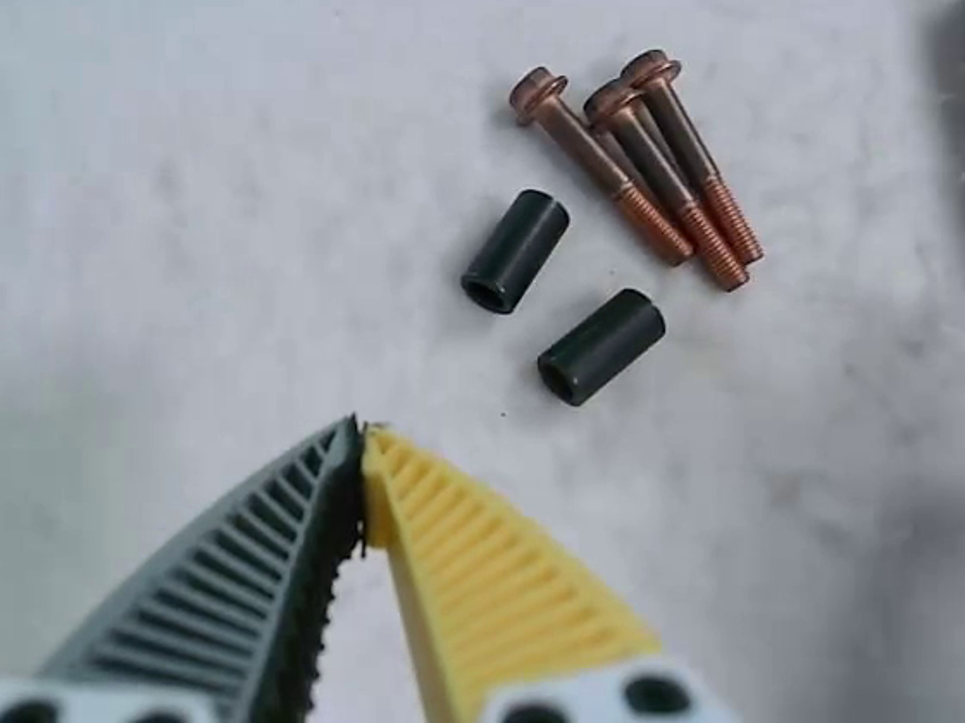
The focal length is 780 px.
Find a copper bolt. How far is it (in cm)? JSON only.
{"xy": [535, 98], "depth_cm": 24.8}
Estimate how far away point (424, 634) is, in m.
0.09
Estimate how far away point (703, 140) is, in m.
0.26
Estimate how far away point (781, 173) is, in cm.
25.6
